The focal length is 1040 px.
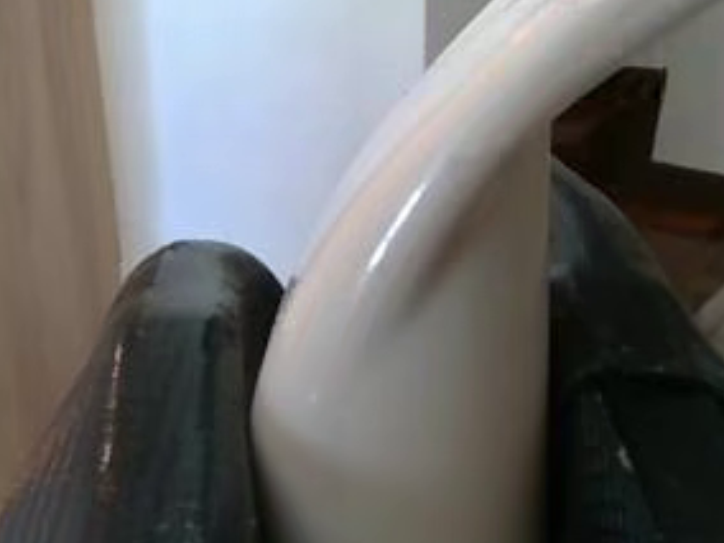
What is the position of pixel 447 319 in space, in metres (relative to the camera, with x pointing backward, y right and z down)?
(-0.059, 0.005, 0.003)

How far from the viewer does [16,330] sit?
1.10 m

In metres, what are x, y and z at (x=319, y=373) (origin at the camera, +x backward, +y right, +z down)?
(-0.063, -0.003, 0.006)

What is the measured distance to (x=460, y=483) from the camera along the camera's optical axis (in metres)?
0.06

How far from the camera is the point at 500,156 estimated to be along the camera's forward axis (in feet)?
0.19

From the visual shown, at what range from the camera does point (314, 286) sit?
6.4 cm

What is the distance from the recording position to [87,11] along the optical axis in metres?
1.07

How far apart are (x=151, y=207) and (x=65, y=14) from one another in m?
0.23

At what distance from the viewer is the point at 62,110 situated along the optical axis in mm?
1077

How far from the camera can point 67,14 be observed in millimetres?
1051

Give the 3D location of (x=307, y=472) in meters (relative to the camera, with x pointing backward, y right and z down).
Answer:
(-0.065, -0.004, 0.013)

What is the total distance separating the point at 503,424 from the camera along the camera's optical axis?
6.3 centimetres

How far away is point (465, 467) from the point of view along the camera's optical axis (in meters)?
0.06
